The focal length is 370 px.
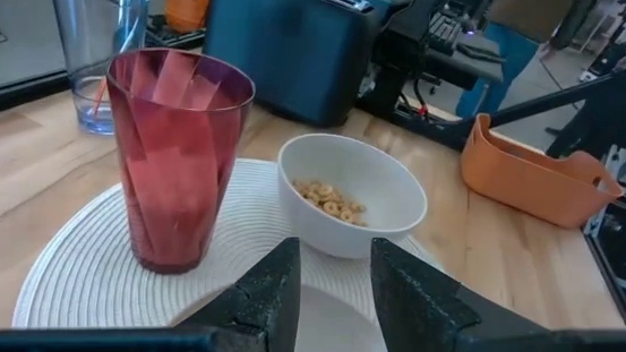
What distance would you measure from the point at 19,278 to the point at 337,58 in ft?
1.392

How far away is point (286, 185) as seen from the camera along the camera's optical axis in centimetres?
31.7

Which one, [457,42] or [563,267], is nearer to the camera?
[563,267]

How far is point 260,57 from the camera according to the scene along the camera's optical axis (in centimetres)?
53.4

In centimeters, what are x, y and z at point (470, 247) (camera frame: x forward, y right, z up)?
(44.2, 18.9, -8.6)

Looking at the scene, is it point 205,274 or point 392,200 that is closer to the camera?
point 205,274

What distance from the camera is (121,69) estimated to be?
226 mm

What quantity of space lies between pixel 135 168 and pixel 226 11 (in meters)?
0.373

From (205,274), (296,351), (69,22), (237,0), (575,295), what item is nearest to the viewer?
(296,351)

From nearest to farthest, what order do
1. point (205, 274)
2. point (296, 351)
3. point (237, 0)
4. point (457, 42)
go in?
point (296, 351) < point (205, 274) < point (237, 0) < point (457, 42)

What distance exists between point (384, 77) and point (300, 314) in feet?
1.571

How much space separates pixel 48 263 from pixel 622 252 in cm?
83.7

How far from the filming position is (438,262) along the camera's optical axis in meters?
0.404

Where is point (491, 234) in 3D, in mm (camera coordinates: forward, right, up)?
(479, 232, -77)

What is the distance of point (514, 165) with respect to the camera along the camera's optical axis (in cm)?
50.9

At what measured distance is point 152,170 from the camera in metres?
0.225

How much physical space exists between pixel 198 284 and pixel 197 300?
1.6 centimetres

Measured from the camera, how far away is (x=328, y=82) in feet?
1.723

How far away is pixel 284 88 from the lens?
545mm

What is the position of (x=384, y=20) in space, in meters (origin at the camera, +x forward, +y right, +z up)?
(0.584, 0.111, 0.242)

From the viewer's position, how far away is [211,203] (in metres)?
0.261

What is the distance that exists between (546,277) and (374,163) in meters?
0.251

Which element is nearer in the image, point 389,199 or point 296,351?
point 296,351
